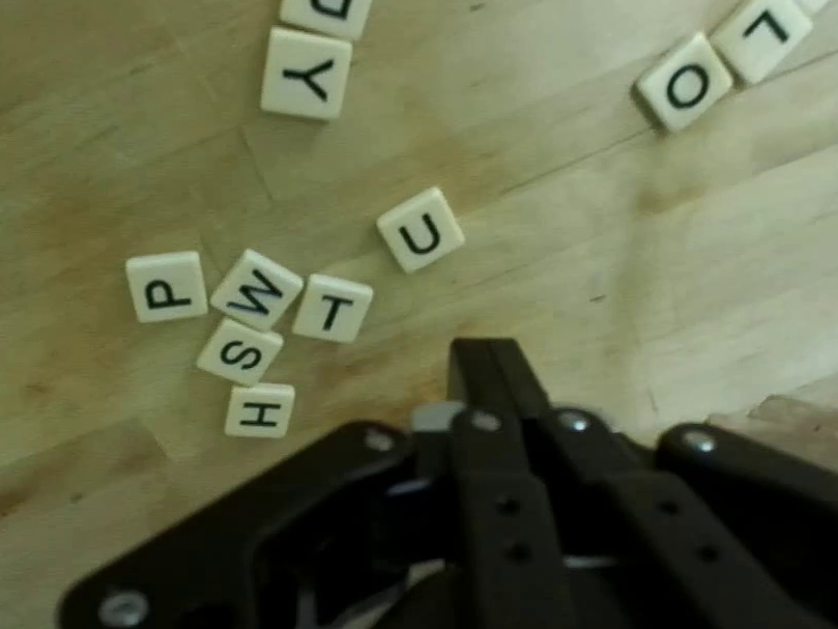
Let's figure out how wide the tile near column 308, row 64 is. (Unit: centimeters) Maybe 1.9 centimeters.
